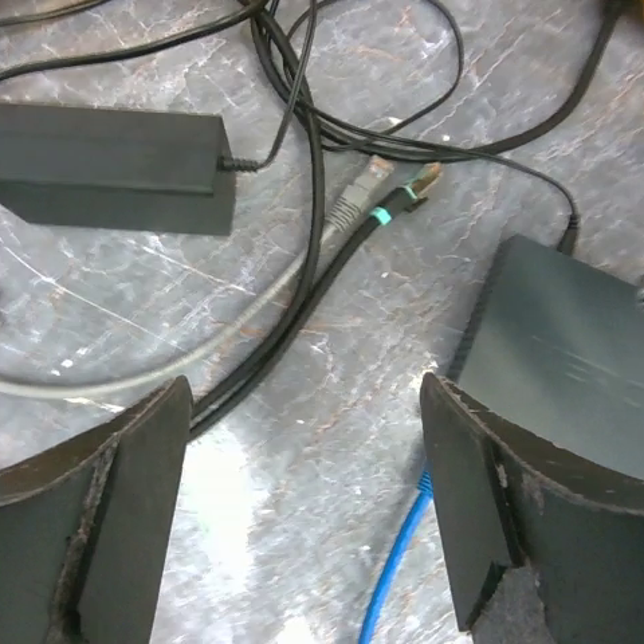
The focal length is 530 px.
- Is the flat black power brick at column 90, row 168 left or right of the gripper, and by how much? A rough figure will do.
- 90 mm to the left to line up with the flat black power brick at column 90, row 168.
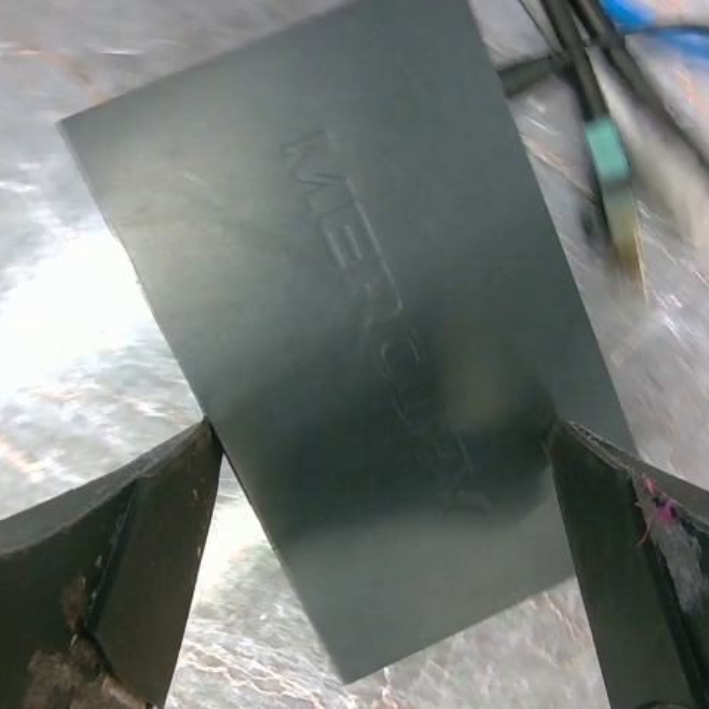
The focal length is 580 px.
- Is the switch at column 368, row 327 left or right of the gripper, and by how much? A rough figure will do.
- 4 mm to the left to line up with the switch at column 368, row 327.
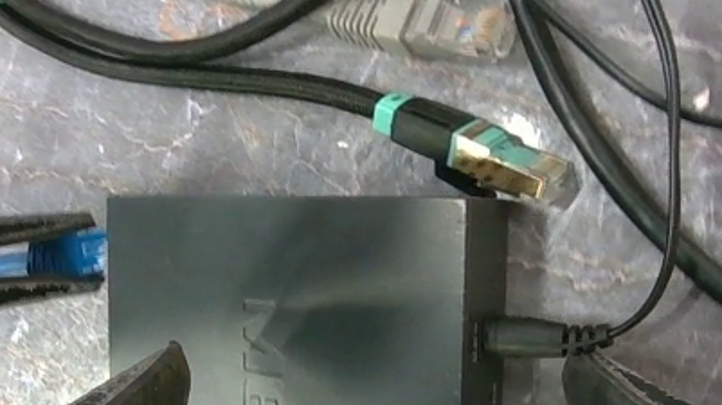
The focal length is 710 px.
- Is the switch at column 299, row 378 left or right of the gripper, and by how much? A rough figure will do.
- 17 mm to the left to line up with the switch at column 299, row 378.
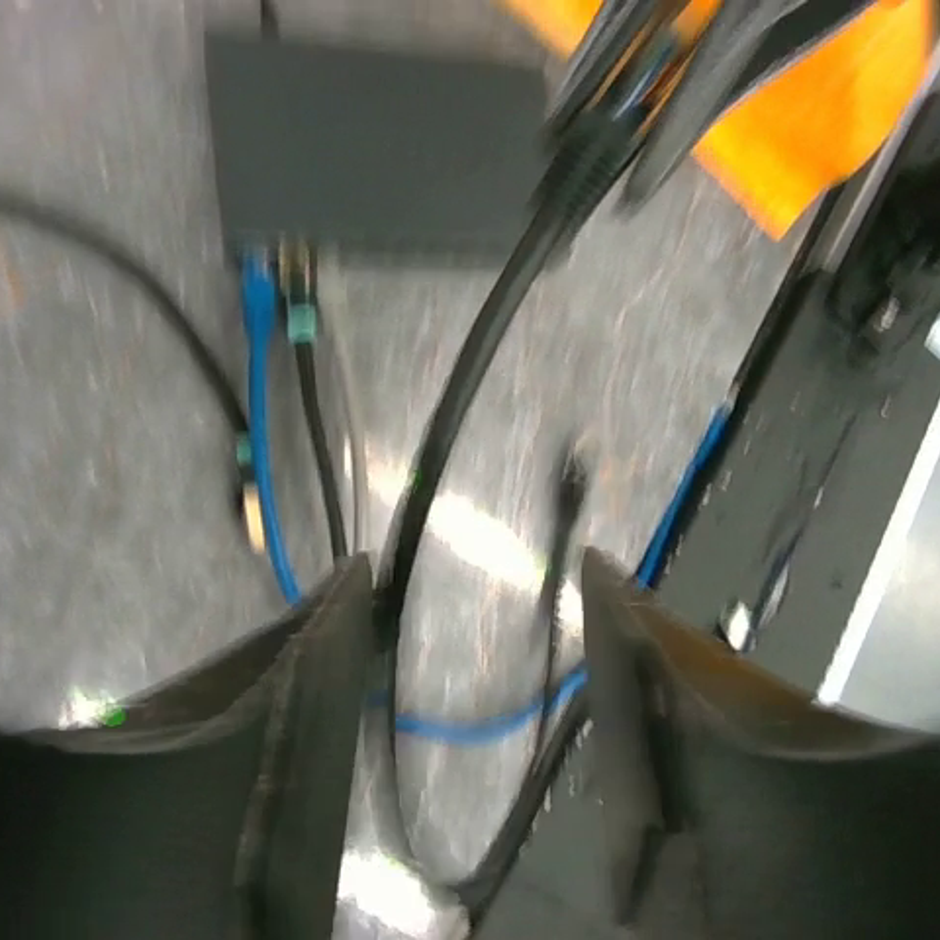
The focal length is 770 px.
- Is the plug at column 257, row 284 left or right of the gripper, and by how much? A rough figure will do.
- 92 mm to the left to line up with the plug at column 257, row 284.
